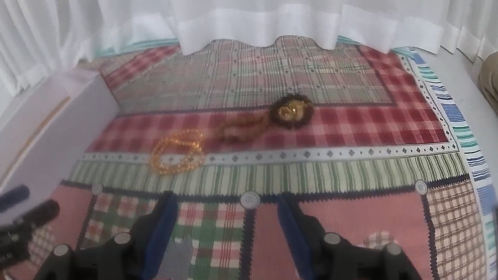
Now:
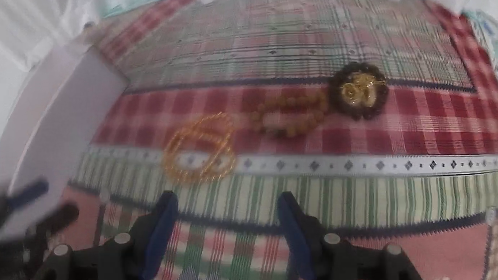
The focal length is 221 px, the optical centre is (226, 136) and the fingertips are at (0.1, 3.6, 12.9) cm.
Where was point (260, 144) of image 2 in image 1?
[221, 146]
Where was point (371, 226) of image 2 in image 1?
[304, 193]
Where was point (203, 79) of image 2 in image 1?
[182, 107]
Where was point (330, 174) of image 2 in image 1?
[270, 162]
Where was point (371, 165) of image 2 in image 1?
[300, 155]
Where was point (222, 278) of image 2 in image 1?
[194, 239]
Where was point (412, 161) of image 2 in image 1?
[333, 151]
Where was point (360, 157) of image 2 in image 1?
[291, 150]
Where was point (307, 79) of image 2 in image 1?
[255, 107]
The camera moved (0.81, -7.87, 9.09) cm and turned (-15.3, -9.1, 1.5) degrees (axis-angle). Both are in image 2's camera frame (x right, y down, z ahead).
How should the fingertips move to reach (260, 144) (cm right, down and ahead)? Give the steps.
In image 1: (221, 146)
Lens distortion: small
With the camera's turn undone = (221, 146) rotated by (15.3, 9.1, -1.5) degrees = (256, 86)
Disparity in y = 86 - 144 = -58 px
Pixels from centre = 86 - 136 = -50 px
Depth = (focal length * move down - pixels from centre * move ahead) / disparity = (221 * (-7.87) - (-50) * 9.09) / (-58) = (-1739.27 - (-454.5)) / (-58) = -1284.77 / (-58) = 22.2 cm
Right of the camera = (x - centre x) * depth / focal length = (260 - 226) * 22.2 / 221 = 3.4 cm
Down from the camera = (y - centre y) * depth / focal length = (144 - 136) * 22.2 / 221 = 0.8 cm
From the fingertips = (right, down, depth) - fingertips = (3.4, 0.8, 22.2) - (0.1, 3.6, 12.9) = (3.3, -2.8, 9.3) cm
Between the fingers? no
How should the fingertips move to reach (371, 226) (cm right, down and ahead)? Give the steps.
In image 1: (304, 193)
Lens distortion: too large to triangulate
Depth by eye ≈ 15.1 cm
Right of the camera ≈ 12.7 cm
Down from the camera ≈ 7.9 cm
From the fingertips = (right, down, depth) - fingertips = (12.7, 7.9, 15.1) - (0.1, 3.6, 12.9) = (12.6, 4.3, 2.2) cm
Between the fingers? no
